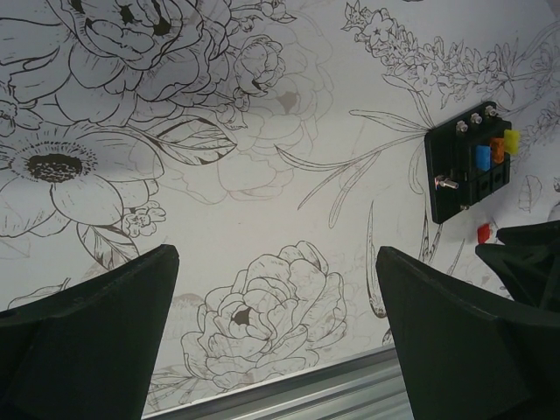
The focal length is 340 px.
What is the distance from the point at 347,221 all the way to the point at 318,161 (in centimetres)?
5.7

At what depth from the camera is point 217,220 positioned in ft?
0.707

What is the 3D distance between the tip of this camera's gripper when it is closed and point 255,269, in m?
0.095

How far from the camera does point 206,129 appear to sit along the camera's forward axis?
0.630 ft

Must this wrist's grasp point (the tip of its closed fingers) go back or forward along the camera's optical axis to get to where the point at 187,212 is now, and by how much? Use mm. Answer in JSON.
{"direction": "forward", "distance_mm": 56}

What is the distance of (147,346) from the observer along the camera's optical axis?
118 mm

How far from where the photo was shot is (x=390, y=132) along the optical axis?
0.804ft

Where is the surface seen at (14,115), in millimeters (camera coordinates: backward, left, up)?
(-155, 121, 44)

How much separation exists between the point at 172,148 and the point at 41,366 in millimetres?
138

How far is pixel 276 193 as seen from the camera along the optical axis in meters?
0.226

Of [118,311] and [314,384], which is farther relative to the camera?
[314,384]

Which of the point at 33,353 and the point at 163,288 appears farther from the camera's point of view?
the point at 163,288

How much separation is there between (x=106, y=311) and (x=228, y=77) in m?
0.139

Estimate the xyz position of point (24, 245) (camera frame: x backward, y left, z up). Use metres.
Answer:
(-0.176, 0.133, -0.018)

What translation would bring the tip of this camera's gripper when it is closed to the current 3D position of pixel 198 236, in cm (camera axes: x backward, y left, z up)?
(-6.5, 4.5, 0.2)

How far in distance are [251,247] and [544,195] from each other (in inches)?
12.90

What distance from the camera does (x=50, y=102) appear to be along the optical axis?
0.158 m

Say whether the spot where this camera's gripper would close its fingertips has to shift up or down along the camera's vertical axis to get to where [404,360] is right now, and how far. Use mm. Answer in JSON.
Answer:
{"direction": "down", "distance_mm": 34}

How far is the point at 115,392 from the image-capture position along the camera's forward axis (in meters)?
0.096

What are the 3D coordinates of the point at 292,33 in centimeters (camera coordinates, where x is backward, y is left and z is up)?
(-19.2, -0.7, 10.0)

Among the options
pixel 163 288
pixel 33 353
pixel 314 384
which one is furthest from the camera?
pixel 314 384

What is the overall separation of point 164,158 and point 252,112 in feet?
0.186

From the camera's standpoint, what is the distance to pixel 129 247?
199 millimetres

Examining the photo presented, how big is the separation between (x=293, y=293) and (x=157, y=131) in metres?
0.154

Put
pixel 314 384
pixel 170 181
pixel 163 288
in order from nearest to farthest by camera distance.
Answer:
1. pixel 163 288
2. pixel 170 181
3. pixel 314 384

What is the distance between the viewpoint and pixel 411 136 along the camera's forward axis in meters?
0.255

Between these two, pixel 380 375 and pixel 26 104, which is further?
pixel 380 375
